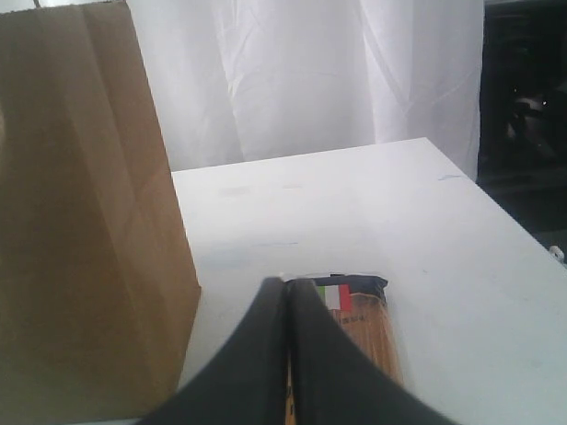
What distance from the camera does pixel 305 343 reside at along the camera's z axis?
0.284 ft

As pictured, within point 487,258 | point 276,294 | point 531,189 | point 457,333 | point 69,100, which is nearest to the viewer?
point 276,294

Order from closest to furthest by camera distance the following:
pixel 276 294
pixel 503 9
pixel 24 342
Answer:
pixel 276 294 → pixel 24 342 → pixel 503 9

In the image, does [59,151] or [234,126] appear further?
[234,126]

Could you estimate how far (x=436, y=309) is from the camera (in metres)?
0.384

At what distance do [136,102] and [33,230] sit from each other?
10.4 centimetres

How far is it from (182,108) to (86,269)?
58.7 cm

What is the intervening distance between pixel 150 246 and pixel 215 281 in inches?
6.17

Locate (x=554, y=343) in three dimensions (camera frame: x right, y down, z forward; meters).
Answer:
(0.196, 0.095, 0.337)

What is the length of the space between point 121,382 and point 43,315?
0.071m

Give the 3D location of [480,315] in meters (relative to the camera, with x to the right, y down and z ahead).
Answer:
(0.158, 0.083, 0.371)

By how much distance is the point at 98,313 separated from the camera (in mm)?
275

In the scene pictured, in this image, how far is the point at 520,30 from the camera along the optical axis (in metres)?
1.507

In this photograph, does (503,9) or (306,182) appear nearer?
(306,182)

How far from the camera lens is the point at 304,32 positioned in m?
0.717

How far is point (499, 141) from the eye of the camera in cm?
173.7

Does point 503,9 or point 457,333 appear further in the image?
point 503,9

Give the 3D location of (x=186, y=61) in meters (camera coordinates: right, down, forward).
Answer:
(-0.163, -0.255, 0.755)

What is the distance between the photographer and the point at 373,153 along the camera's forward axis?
0.716 metres

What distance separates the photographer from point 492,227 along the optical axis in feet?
1.585

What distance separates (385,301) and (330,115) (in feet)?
1.554

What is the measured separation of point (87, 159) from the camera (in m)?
0.234

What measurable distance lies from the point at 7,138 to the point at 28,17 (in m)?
0.059
